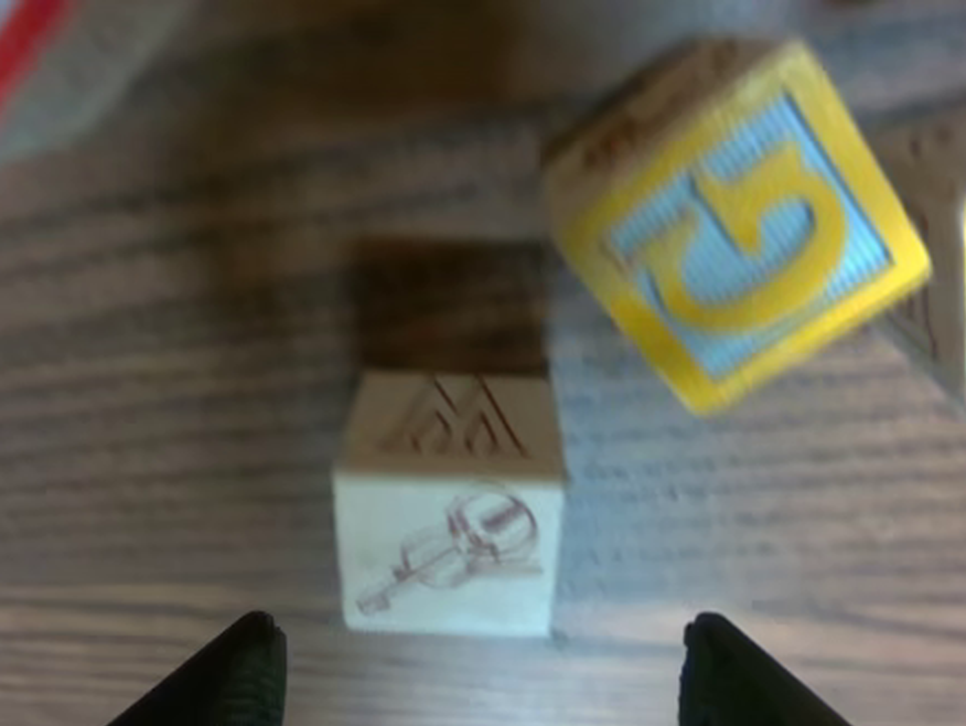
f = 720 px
Before grasping the whitish block seen at 448,477, what lateral and vertical alignment move is needed, in millimeters? Left by 2 millimeters, up by 23 millimeters.
Report the distance the whitish block seen at 448,477 lies ahead of the fingertips along the gripper's heading. Report lengths in millimeters. 7 millimeters.
